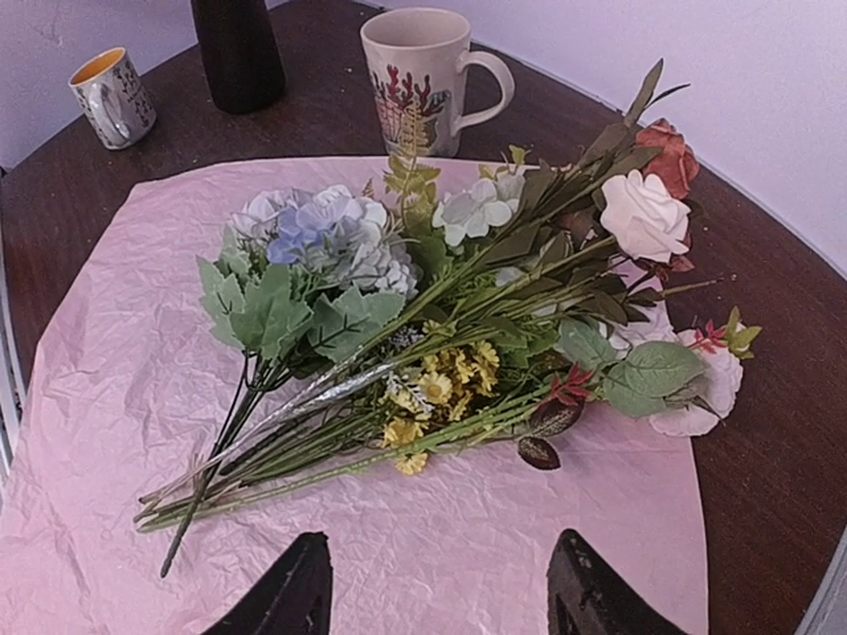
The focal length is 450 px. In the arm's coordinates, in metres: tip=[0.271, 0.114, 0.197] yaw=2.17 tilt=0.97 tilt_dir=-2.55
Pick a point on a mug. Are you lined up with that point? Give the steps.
Mug: at (418, 56)
Going straight down, the gripper lands at: (435, 561)
Error right in the picture: about -0.006 m
Error up in the picture: about 0.331 m
Picture right, in the arm's axes = (cos(yaw), sin(yaw)) = (cos(2.17), sin(2.17)) = (-0.564, 0.826)
Picture up, in the arm's axes = (-sin(yaw), cos(yaw)) = (-0.826, -0.564)
Move = error right * picture right + error up * picture up = -0.006 * (-0.564, 0.826) + 0.331 * (-0.826, -0.564) = (-0.270, -0.192) m
New position = tip + move = (0.271, 0.114) + (-0.270, -0.192) = (0.001, -0.078) m
Distance to move = sqrt((-0.270)^2 + (-0.192)^2) = 0.331 m
Lined up (within 0.02 m)? 0.331 >= 0.02, so no
